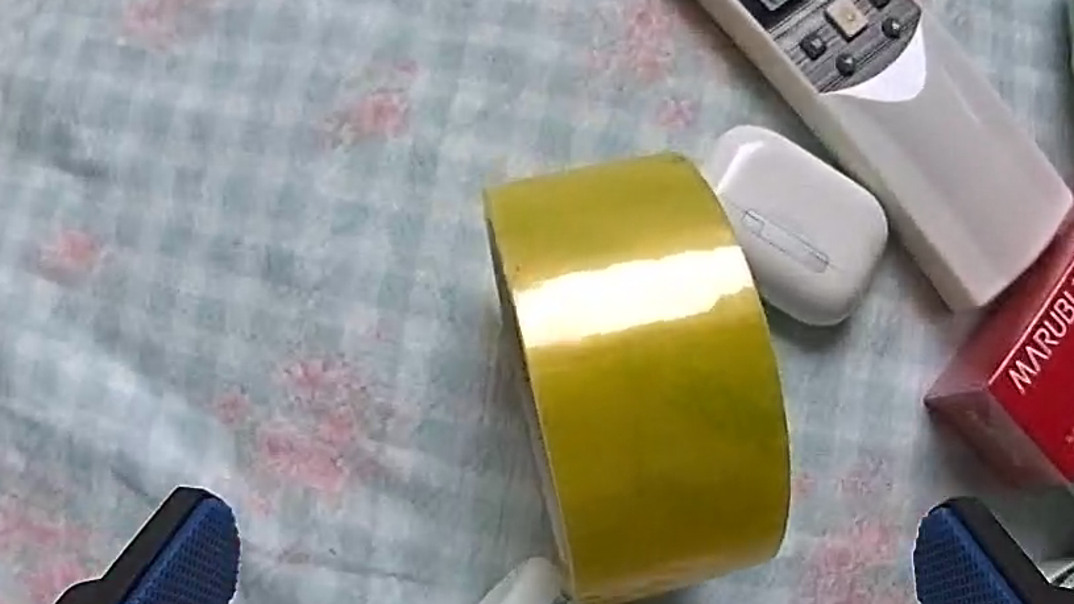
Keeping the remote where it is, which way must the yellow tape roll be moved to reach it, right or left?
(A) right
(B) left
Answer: A
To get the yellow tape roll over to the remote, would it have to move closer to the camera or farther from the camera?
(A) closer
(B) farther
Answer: B
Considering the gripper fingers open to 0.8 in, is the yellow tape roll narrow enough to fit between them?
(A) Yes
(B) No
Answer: B
